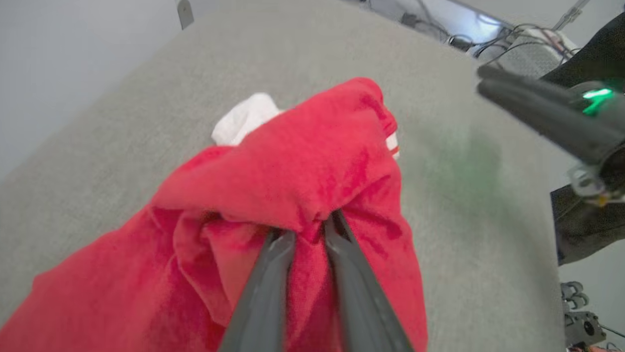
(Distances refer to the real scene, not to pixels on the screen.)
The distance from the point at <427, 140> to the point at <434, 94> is 9.9 centimetres.
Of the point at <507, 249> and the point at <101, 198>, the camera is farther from the point at <507, 249>.
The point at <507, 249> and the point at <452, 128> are 15.0 centimetres apart.
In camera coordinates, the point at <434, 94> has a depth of 34.0 centimetres.
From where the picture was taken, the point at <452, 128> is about 30.8 centimetres away.
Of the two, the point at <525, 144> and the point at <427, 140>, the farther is the point at <525, 144>.
